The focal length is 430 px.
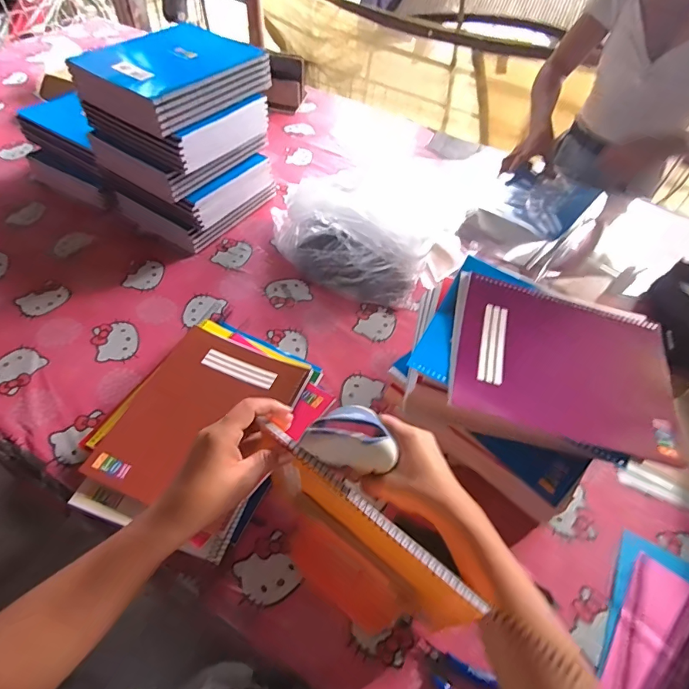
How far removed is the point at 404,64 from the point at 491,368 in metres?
2.17

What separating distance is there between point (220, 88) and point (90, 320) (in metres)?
0.45

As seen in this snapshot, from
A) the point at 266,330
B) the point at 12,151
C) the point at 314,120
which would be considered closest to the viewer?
the point at 266,330

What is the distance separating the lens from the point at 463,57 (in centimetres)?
159.5

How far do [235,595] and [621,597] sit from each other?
465mm

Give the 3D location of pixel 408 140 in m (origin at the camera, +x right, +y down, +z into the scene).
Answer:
(0.178, -0.569, 1.203)

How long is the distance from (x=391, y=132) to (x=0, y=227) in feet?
3.14

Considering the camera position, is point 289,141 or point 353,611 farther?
point 289,141

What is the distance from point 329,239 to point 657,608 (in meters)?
0.72

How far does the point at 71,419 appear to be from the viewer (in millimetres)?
617

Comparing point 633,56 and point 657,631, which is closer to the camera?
point 657,631

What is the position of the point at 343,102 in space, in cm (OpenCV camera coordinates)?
(-0.4, -70.6, 125.9)

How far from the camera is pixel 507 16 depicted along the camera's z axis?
1.52 meters

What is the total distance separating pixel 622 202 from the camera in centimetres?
114.9

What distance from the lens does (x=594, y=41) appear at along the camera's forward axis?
1.07 meters

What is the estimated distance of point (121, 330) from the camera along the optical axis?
725 mm

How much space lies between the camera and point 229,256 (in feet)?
2.79

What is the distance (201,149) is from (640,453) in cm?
75.5

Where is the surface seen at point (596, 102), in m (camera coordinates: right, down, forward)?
(0.655, -0.628, 1.122)

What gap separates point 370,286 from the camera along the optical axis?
79.9cm

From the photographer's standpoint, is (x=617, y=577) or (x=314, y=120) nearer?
(x=617, y=577)

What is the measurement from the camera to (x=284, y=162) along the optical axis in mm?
1080

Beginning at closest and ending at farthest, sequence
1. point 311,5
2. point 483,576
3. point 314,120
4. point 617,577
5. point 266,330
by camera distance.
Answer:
point 483,576
point 617,577
point 266,330
point 314,120
point 311,5
